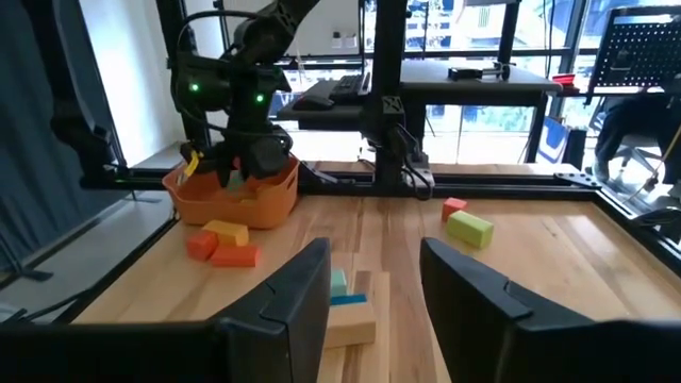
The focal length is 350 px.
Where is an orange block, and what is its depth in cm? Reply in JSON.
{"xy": [202, 243], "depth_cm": 47.7}
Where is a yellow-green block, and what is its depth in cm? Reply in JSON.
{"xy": [471, 229], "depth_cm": 50.3}
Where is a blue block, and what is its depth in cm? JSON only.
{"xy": [358, 298], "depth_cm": 38.6}
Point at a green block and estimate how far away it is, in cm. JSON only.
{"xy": [338, 283], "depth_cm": 39.5}
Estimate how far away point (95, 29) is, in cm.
236.5
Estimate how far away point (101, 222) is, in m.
2.205
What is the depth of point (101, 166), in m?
0.700
